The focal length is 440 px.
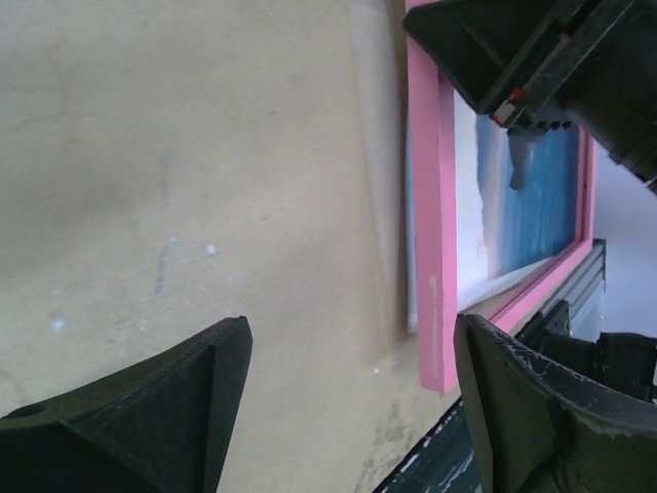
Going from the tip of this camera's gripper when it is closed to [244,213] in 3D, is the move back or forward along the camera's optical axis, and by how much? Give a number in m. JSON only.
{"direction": "forward", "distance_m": 0.092}

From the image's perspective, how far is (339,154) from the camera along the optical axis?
0.280 meters

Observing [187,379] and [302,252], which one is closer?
[187,379]

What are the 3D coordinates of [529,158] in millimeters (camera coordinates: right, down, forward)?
(214, -94, 450)

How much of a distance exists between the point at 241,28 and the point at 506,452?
0.220 metres

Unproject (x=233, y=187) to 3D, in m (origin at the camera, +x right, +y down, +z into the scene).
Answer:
(-0.048, -0.030, 0.234)

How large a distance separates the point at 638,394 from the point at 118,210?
485mm

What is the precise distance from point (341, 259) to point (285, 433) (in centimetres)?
11.4

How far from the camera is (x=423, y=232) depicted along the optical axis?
29.1 cm

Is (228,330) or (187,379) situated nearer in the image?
(187,379)

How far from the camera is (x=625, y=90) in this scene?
0.172 metres

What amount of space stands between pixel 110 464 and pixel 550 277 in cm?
53.0

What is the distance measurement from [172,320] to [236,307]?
0.034 meters

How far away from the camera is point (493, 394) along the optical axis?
0.359 ft

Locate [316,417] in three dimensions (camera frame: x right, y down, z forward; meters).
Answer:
(-0.007, 0.113, 0.292)

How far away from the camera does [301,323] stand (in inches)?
10.78

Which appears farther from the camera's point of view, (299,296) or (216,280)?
(299,296)

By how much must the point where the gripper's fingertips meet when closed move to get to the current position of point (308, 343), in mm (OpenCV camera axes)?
(-20, 35, 132)

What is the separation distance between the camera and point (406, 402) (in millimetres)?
360

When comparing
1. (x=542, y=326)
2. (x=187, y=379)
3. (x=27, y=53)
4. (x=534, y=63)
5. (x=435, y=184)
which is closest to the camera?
(x=187, y=379)

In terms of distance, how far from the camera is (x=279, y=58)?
244 mm

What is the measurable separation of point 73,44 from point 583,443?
0.211 m

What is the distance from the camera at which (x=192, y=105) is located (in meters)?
0.215

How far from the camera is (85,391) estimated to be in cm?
8.9

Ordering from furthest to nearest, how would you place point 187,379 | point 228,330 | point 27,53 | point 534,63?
1. point 534,63
2. point 27,53
3. point 228,330
4. point 187,379

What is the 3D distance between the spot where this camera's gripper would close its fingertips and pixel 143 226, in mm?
113

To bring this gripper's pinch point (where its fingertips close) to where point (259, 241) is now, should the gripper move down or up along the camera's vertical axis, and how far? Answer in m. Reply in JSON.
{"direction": "up", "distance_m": 0.029}
